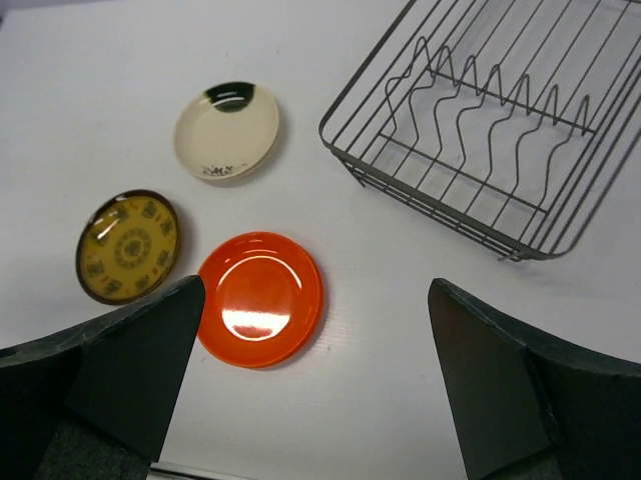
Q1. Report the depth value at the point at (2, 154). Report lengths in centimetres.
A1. 61.4 centimeters

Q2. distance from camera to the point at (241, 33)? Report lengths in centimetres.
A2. 60.2 centimeters

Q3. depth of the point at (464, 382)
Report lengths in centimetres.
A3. 11.0 centimeters

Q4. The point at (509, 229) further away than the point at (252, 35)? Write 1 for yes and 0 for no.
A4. 0

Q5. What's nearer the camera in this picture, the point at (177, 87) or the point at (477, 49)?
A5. The point at (477, 49)

